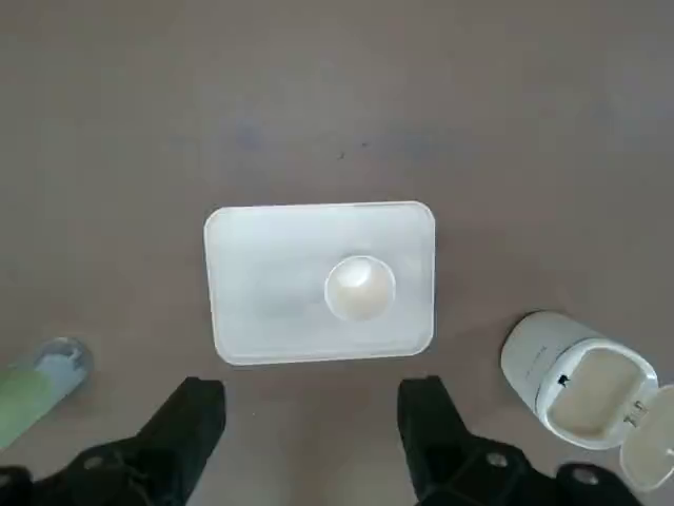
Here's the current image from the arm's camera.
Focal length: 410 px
From the viewpoint of this shot, is point x=274, y=91 under 10 inches away?
no
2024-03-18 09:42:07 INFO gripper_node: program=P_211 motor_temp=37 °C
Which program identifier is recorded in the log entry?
P_211
Looking at this photo, what's the depth of the point at x=264, y=284?
21.7 inches
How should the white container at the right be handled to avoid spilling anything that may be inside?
Close the lid before lifting it.
How far away from the viewer does the cup at x=359, y=286 sit?
22.0 inches
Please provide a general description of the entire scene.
The photograph looks down on a plain brownish surface with a white, rounded rectangular tray-like object near the centre and a small round white item resting on it. A white container with an open lid lies at the right, and a partly visible transparent and pale green object lies at the left. Two dark gripper fingers extend into view from the bottom edge.
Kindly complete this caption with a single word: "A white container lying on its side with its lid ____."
Open
